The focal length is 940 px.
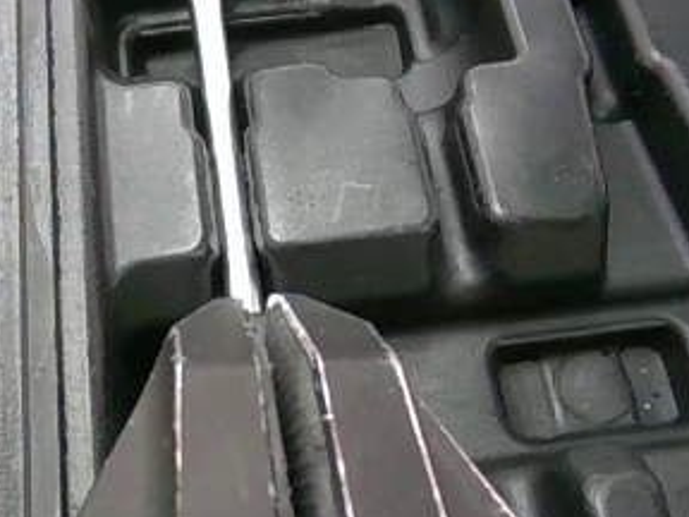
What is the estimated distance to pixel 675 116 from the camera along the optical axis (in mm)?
127

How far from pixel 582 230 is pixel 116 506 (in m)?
0.073

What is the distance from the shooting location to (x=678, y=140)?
12.7 centimetres

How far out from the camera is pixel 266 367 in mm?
83

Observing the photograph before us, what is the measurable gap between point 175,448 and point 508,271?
0.062 metres

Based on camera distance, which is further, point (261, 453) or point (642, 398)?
point (642, 398)

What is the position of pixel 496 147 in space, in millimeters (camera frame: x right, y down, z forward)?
(18, -14, 121)

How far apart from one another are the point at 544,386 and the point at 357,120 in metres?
0.042

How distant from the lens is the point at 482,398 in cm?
12.0

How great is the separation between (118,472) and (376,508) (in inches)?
0.75

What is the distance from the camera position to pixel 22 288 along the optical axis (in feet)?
0.332

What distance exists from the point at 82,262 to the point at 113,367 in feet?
0.040

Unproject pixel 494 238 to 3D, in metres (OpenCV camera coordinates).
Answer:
(0.017, -0.002, 0.118)

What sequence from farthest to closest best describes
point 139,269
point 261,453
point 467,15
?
point 467,15 > point 139,269 > point 261,453

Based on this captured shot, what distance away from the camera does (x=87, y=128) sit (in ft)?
0.373

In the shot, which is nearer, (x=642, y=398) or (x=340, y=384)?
(x=340, y=384)

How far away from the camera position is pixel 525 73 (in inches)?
5.01

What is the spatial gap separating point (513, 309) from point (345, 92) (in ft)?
0.114

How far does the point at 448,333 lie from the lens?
12.2cm

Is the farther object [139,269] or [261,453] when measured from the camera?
[139,269]

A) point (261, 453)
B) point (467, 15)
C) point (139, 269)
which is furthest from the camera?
point (467, 15)

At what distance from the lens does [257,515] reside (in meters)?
0.062

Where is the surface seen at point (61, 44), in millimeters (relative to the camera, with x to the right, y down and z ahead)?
(-36, -27, 117)
